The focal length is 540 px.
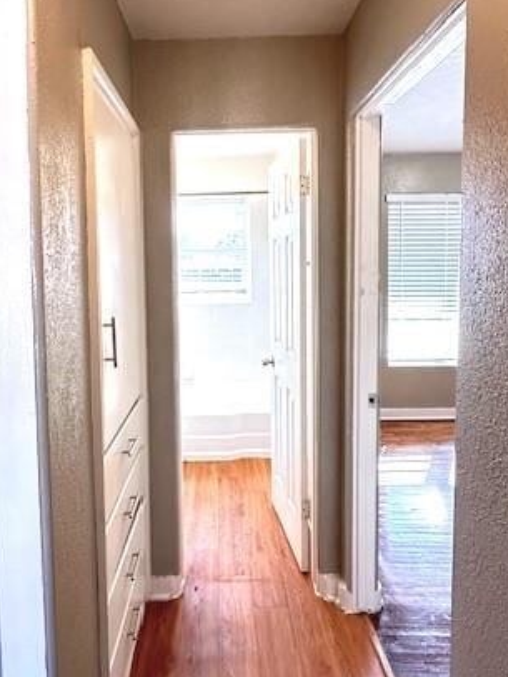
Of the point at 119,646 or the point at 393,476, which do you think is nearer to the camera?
the point at 119,646

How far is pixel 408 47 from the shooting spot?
54.3 inches

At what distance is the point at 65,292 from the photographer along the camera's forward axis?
119cm

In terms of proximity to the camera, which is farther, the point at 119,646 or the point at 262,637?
the point at 262,637

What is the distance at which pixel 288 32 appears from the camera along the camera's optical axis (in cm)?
205

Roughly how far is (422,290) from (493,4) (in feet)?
13.3

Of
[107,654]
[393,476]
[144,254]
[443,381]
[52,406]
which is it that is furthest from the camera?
[443,381]

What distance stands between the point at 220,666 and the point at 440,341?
357 cm

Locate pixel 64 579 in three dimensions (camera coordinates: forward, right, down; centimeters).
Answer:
(119, -41, 51)

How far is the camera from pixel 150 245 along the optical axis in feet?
7.22

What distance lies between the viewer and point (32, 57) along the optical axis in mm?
932

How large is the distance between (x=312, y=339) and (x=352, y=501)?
2.14ft

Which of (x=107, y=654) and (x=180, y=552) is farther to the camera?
(x=180, y=552)

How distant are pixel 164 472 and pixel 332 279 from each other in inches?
42.9

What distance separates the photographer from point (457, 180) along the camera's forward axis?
4.71 m

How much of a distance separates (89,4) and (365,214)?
1210 mm

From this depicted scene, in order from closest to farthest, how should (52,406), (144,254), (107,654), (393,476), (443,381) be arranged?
1. (52,406)
2. (107,654)
3. (144,254)
4. (393,476)
5. (443,381)

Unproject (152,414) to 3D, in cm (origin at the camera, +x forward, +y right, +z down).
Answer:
(233, -44, 32)

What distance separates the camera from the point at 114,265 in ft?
5.80

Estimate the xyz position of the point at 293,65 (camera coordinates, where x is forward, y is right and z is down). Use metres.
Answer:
(2.11, 0.16, -1.11)

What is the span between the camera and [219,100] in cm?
210

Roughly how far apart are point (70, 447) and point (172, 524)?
51.7 inches

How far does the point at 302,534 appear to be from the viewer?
2.61 m
